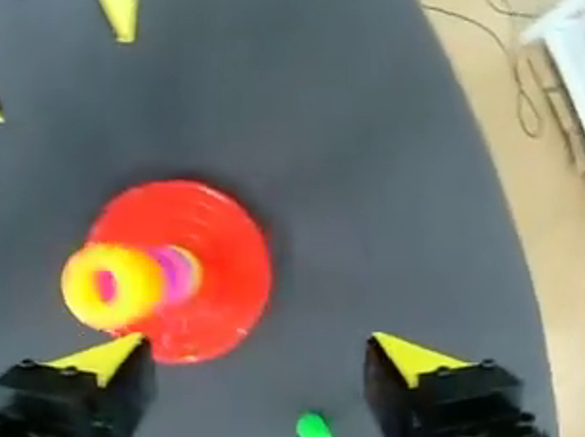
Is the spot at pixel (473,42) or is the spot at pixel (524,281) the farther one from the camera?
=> The spot at pixel (473,42).
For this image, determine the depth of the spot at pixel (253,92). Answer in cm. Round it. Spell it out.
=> Thirty-nine centimetres.
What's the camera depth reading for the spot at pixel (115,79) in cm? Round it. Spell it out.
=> Thirty-seven centimetres.
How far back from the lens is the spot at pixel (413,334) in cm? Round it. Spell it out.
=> Forty centimetres.
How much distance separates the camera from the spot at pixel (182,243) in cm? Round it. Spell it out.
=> Thirty-five centimetres.
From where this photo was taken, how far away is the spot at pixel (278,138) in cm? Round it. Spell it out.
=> Thirty-nine centimetres.
